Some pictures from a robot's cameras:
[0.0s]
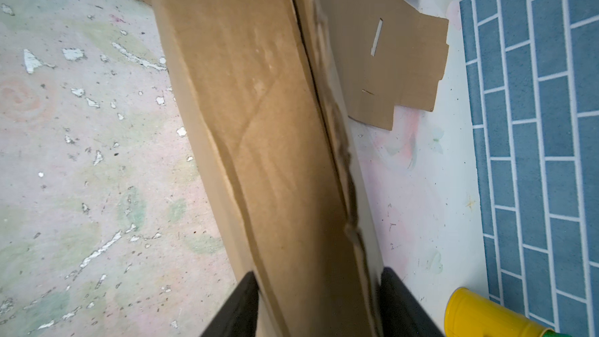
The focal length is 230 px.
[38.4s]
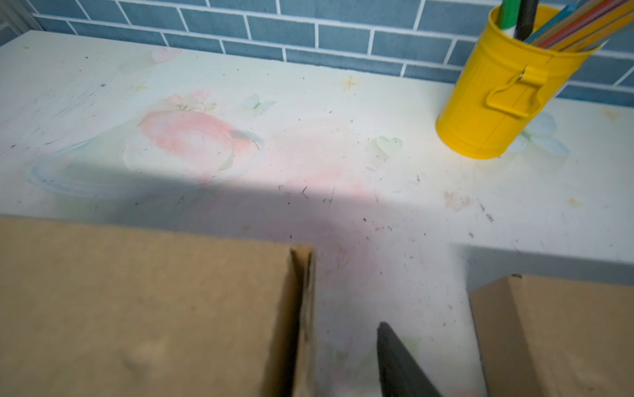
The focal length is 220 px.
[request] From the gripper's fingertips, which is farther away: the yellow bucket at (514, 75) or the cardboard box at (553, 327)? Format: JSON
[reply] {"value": "yellow bucket"}
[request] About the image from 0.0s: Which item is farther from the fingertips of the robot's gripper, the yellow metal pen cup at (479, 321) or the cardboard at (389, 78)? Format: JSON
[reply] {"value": "yellow metal pen cup"}
